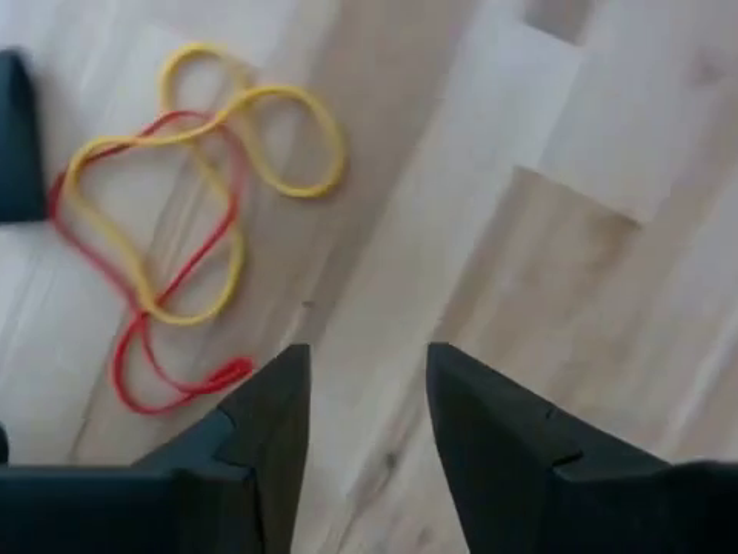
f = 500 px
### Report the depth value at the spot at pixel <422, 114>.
163mm

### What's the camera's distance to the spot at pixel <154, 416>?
171mm

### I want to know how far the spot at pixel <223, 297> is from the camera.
166mm

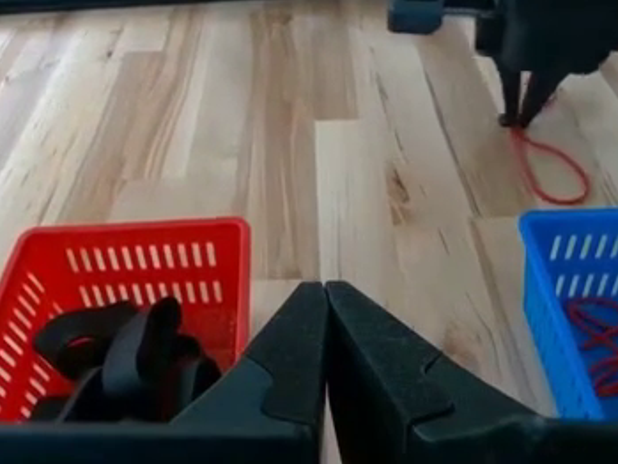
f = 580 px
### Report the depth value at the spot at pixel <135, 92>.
452mm

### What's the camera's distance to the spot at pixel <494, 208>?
352mm

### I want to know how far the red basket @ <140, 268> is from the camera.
285mm

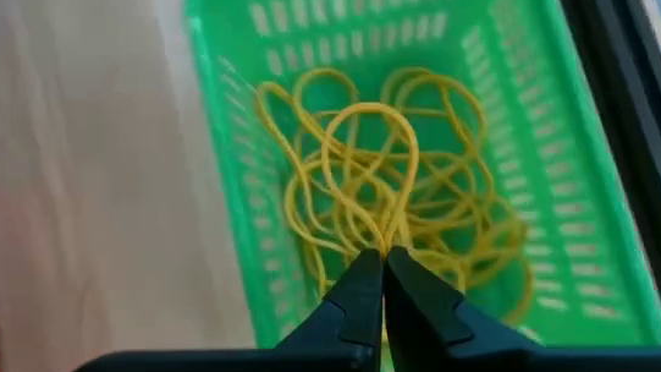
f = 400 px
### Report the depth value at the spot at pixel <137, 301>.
168mm

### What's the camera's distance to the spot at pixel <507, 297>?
159mm

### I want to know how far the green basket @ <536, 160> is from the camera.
142mm

